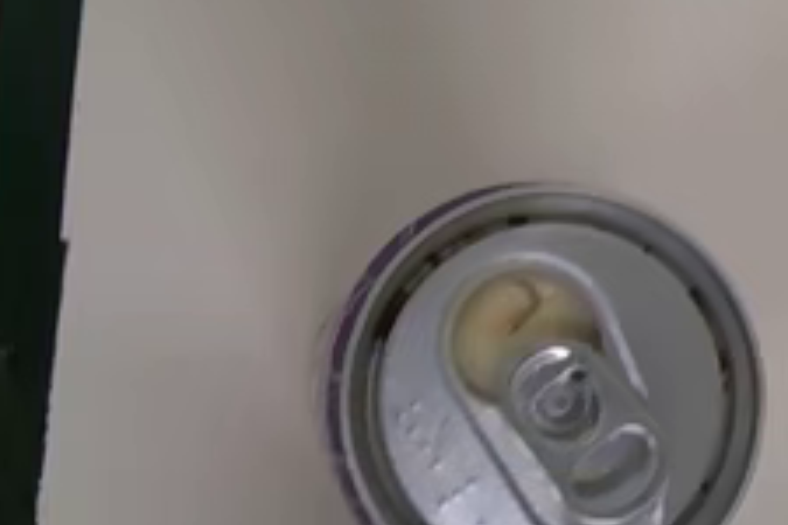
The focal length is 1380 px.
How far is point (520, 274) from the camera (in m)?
0.17
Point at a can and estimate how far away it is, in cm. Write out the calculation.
Position in the image: (541, 397)
Endpoints: (323, 400), (761, 400)
Apparent span = 761 − 323 = 438 px
Physical span ≈ 5.7 cm
Distance from the camera = focal length × physical span ÷ apparent span = 1380 × 5.7 ÷ 438 = 18.0 cm
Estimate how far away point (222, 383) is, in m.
0.31
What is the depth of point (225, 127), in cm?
31.5
